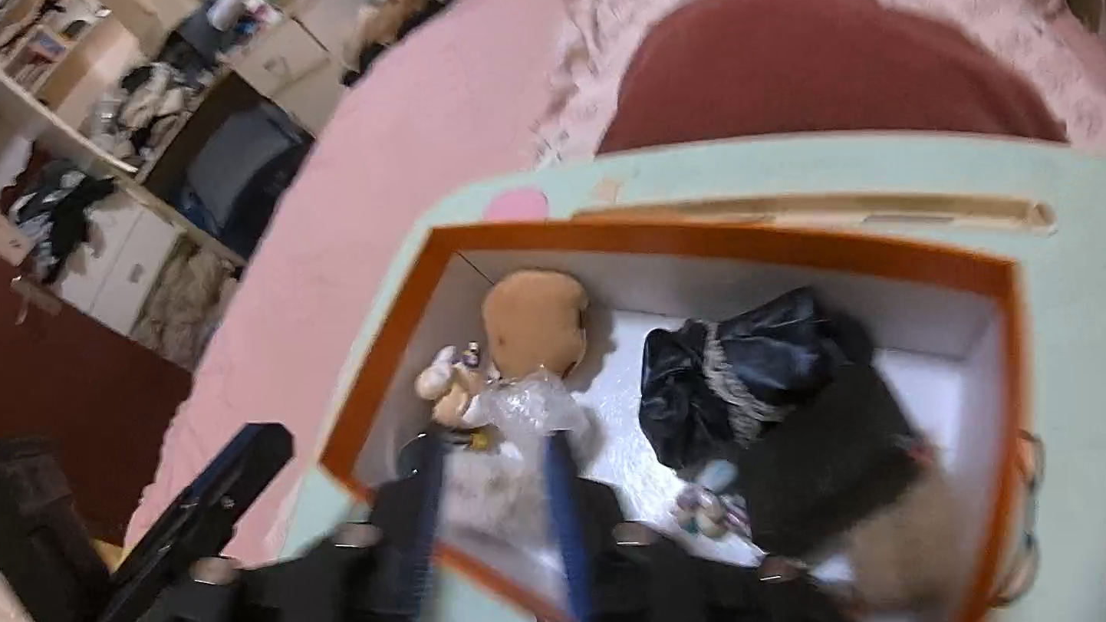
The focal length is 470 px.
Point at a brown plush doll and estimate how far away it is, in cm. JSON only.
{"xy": [534, 308], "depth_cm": 20.7}
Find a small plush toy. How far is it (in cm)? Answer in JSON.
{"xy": [453, 385], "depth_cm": 21.7}
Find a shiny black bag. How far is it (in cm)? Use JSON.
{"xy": [717, 385], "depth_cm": 14.1}
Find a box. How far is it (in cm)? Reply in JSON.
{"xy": [653, 284], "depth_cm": 18.8}
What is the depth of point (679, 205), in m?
0.23
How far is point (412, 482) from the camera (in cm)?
10.2
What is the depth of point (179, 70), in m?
1.46
